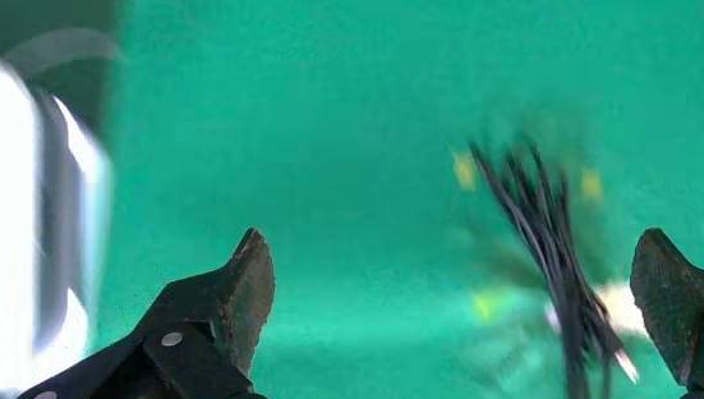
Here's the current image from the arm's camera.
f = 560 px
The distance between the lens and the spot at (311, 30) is 295 millimeters.
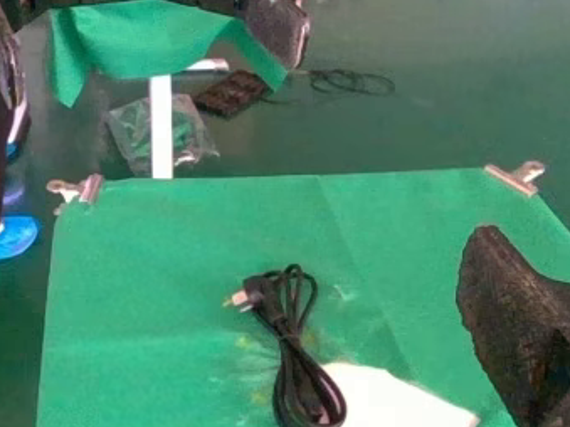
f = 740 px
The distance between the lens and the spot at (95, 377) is 662 millimeters.
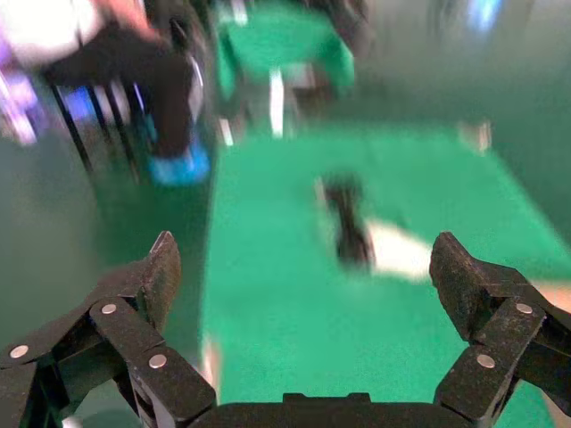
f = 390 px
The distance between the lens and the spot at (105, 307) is 98 millimeters.
